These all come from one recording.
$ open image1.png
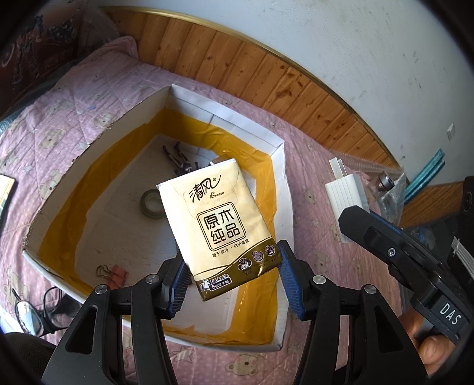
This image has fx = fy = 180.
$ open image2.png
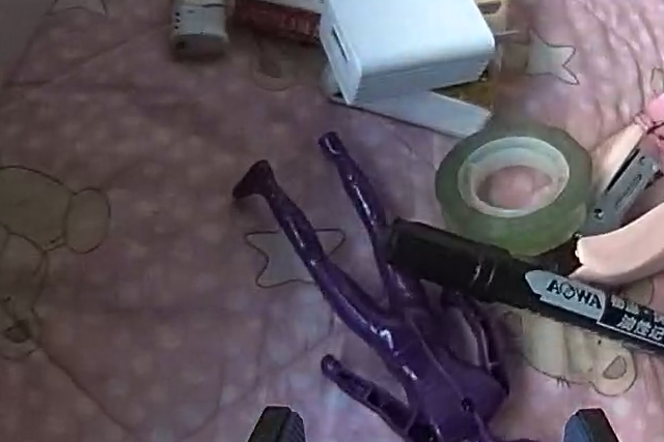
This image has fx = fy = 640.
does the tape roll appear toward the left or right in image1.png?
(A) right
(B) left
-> B
